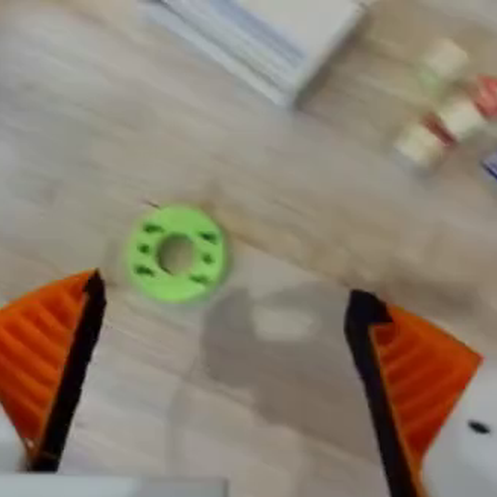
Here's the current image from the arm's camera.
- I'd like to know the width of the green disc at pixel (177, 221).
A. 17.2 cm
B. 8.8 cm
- B
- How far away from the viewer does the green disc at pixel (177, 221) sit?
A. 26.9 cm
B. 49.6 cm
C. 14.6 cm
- B
